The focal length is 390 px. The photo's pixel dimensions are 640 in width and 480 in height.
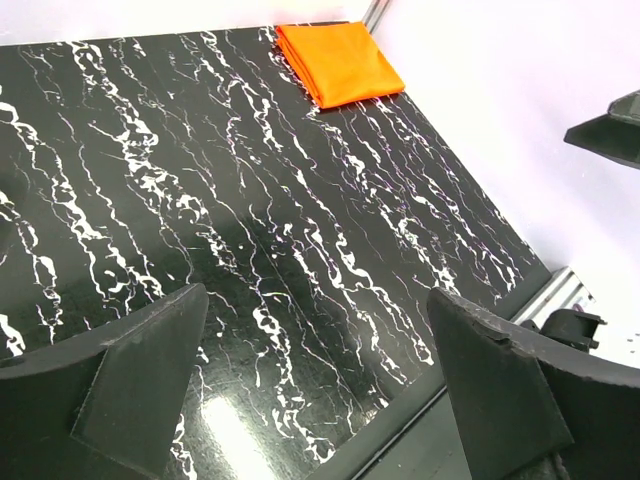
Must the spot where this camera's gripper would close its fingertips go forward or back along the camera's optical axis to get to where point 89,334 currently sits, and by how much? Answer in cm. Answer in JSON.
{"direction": "back", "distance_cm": 5.7}

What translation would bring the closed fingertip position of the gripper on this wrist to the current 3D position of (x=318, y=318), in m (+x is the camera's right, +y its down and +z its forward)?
(-0.002, 0.085, 0.395)

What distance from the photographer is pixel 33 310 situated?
41.6 centimetres

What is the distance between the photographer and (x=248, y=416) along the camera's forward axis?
453 millimetres

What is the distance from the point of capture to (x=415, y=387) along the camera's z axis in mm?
557

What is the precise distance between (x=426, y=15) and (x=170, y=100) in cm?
58.9

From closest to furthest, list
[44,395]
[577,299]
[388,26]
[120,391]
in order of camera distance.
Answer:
[44,395]
[120,391]
[577,299]
[388,26]

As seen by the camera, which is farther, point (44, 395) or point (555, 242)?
point (555, 242)

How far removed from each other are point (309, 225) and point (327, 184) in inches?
3.69

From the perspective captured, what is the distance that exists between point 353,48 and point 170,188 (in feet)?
1.71

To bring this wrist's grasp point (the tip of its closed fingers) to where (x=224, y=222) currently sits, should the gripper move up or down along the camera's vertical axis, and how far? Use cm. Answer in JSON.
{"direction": "up", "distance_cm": 4.9}

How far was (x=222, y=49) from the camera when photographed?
2.328ft

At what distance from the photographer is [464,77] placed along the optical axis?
83.3 cm

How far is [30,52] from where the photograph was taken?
553 mm

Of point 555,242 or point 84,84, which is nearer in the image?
point 84,84

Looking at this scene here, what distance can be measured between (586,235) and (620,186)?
0.377ft

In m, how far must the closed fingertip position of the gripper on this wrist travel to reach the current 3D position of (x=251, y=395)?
0.36

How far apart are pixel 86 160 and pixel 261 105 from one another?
0.30m

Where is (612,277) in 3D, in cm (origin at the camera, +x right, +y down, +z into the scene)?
(58.0, 6.7, 76.9)

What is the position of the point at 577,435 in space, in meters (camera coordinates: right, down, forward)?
(0.042, 0.031, 0.063)

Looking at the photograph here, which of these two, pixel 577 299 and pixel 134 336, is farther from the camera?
pixel 577 299

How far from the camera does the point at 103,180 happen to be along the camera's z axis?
511mm

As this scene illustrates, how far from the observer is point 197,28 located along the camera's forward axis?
700 millimetres

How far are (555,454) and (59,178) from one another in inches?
22.67

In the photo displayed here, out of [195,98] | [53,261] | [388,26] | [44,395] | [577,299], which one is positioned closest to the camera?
[44,395]

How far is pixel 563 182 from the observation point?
76.7 cm

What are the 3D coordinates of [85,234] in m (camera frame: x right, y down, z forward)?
(-0.288, -0.011, 0.472)
